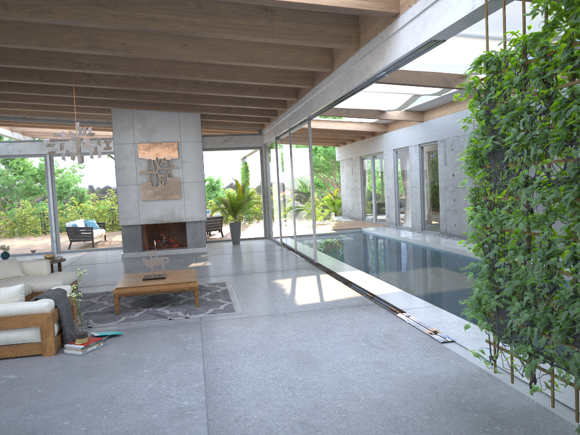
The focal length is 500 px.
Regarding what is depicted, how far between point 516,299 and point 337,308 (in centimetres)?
301

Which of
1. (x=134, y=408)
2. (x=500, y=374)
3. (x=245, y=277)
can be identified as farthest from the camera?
(x=245, y=277)

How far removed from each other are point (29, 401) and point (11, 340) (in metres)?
1.21

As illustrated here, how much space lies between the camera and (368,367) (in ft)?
13.4

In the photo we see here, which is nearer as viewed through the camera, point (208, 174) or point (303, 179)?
point (303, 179)

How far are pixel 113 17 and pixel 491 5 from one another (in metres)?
3.92

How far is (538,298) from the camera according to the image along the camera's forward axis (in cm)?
307

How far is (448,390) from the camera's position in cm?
358

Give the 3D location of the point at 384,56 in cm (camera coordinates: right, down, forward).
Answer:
(101, -173, 540)

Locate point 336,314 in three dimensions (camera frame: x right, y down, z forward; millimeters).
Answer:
(536, 1122, 5834)

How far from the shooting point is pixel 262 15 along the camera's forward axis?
19.0 feet

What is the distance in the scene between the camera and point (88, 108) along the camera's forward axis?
12.0m

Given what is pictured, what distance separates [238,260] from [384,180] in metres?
7.90

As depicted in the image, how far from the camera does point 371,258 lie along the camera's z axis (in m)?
10.3

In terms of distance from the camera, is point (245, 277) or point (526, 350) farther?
point (245, 277)

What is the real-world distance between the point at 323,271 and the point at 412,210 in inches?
273

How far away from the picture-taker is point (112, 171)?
13781 mm

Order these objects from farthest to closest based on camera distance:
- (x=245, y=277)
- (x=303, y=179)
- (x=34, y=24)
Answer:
1. (x=303, y=179)
2. (x=245, y=277)
3. (x=34, y=24)

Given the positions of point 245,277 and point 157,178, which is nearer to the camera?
point 245,277

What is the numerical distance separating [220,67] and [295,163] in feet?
11.1

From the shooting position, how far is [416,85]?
951 cm

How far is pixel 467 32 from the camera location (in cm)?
719

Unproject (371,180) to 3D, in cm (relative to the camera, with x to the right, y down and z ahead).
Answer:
(296, -132, 1814)
